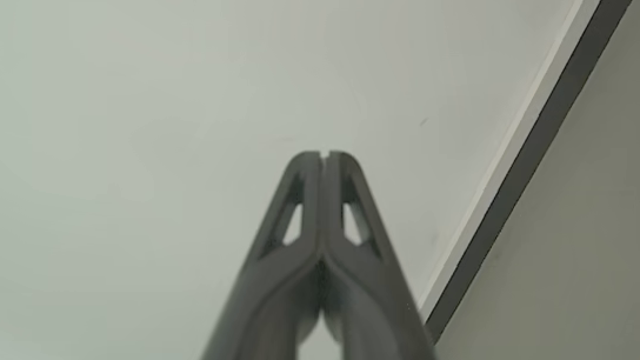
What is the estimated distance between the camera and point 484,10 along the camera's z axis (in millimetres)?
700

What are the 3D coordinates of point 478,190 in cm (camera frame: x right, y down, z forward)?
(23.7, 1.4, 86.5)

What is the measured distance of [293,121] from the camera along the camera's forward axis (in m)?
0.771

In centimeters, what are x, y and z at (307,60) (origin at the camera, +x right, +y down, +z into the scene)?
(-1.6, -15.2, 72.1)

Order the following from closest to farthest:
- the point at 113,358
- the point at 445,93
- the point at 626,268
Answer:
the point at 626,268, the point at 445,93, the point at 113,358

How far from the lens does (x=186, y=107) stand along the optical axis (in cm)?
74.7

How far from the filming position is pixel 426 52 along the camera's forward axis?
72.7 centimetres

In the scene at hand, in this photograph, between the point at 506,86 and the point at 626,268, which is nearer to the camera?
the point at 626,268

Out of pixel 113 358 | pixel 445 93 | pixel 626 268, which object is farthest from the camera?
pixel 113 358

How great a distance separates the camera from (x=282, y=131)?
2.552 feet

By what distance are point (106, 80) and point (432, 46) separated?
413 mm

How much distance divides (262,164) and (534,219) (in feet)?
1.321

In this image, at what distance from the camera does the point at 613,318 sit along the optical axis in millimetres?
668

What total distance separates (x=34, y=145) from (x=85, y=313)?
318 mm

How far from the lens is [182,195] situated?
0.828m

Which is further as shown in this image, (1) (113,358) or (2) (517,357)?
(1) (113,358)

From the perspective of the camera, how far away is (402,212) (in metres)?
0.876

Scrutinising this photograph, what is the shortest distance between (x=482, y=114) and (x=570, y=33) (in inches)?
6.06

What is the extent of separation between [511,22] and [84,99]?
550mm

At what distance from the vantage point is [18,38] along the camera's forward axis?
2.211ft

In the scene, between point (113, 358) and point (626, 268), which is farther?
point (113, 358)

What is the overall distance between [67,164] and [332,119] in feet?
1.186

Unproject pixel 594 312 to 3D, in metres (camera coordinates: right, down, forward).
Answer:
(0.332, 0.159, 0.699)
